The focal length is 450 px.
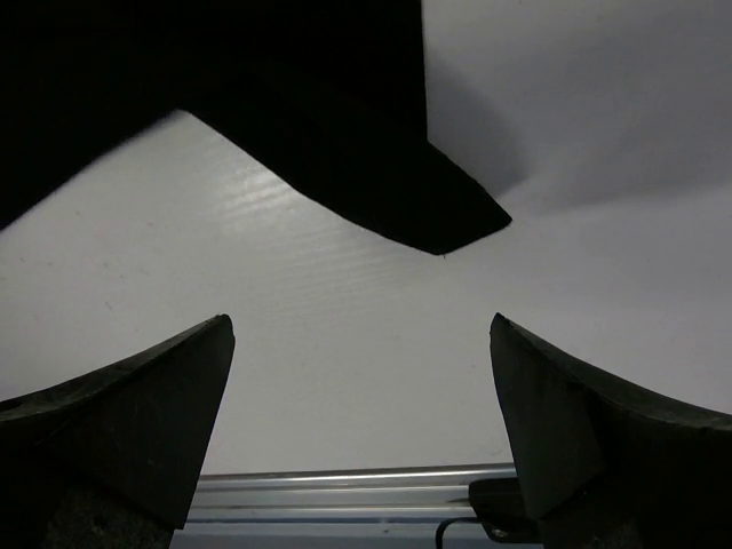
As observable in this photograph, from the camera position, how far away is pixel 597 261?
18.4 centimetres

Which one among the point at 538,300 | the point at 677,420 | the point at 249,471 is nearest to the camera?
the point at 677,420

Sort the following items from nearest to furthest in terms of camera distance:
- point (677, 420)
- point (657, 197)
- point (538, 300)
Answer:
point (677, 420)
point (657, 197)
point (538, 300)

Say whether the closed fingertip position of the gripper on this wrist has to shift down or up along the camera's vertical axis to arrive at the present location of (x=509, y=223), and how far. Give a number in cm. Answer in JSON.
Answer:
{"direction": "up", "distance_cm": 3.8}

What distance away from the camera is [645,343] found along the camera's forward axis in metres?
0.206

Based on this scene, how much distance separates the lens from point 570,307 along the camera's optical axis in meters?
0.201

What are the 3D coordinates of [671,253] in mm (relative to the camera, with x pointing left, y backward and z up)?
(-117, -176, 7)

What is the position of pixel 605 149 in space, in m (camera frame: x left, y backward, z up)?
(-0.081, -0.157, 0.043)

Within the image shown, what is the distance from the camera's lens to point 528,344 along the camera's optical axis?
0.115m

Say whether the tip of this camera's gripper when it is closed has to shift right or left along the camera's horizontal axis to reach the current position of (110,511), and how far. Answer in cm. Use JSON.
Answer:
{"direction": "left", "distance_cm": 4.4}

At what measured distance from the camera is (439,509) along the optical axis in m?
0.335

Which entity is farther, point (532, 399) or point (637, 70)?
point (637, 70)

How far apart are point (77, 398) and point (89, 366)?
271mm

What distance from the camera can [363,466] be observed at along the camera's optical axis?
0.319m

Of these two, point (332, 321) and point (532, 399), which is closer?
point (532, 399)

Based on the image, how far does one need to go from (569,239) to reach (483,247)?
0.034 metres

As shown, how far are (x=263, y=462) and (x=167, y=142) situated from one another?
0.837 feet

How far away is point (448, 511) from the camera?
0.334m

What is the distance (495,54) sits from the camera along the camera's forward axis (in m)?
0.145

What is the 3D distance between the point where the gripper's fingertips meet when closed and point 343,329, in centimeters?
8.9

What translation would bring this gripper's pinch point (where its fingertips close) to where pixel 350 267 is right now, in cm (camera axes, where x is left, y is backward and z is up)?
(0.6, -6.1, 2.1)

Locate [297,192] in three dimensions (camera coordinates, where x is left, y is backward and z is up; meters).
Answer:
(0.033, -0.191, 0.034)

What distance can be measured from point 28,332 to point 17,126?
0.162 meters

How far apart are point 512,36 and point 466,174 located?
4.9 cm

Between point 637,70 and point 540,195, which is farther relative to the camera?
point 540,195

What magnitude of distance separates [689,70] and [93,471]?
18.6 centimetres

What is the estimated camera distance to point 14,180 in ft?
0.703
